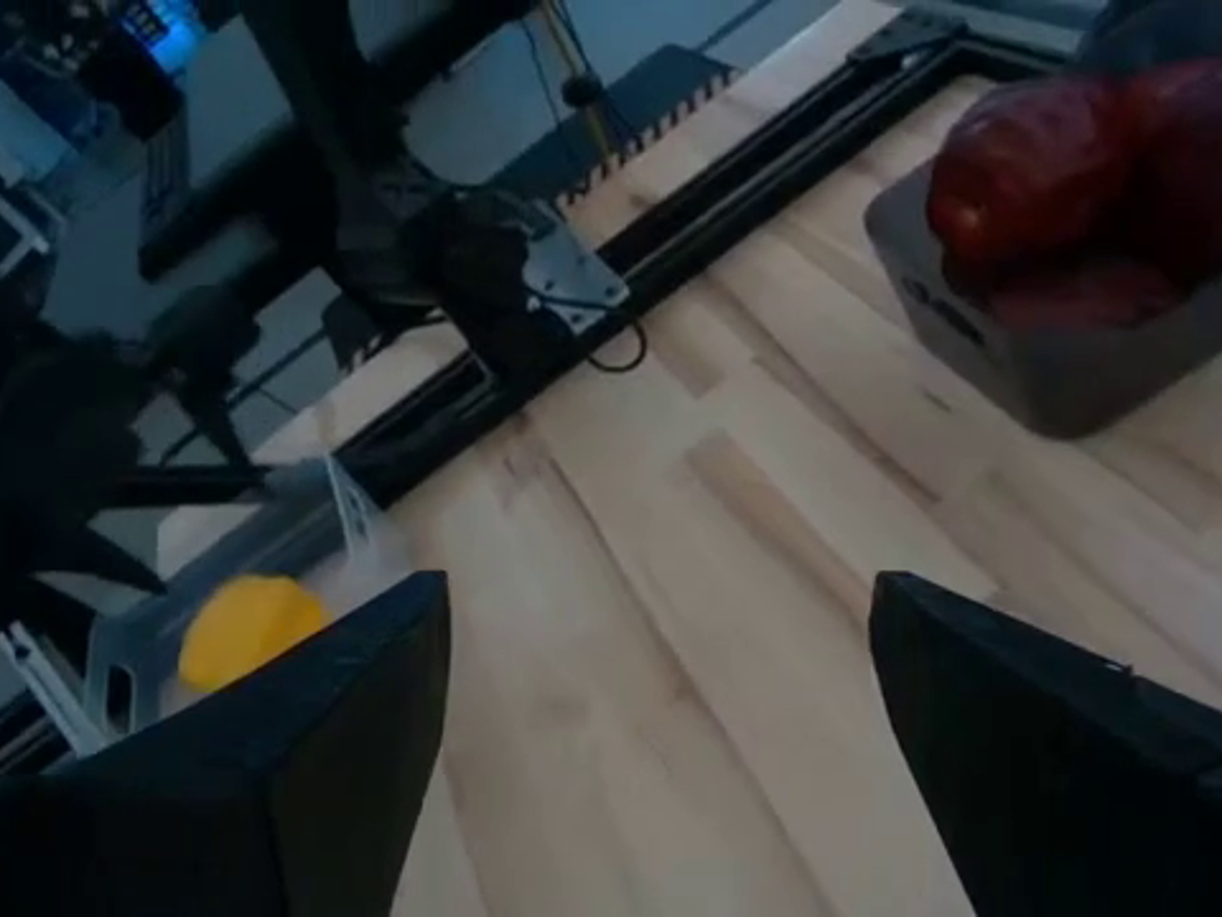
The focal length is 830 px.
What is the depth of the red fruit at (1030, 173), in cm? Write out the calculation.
True size: about 6.9 cm
Edges: (1008, 90), (1050, 250)
Apparent size = sqrt((1050 - 1008)^2 + (250 - 90)^2) = 165 px
Distance = focal length * true size / apparent size = 830 * 6.9 / 165 = 34.7 cm
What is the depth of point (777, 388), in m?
0.482
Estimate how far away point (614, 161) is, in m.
0.725
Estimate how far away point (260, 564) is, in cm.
59.5
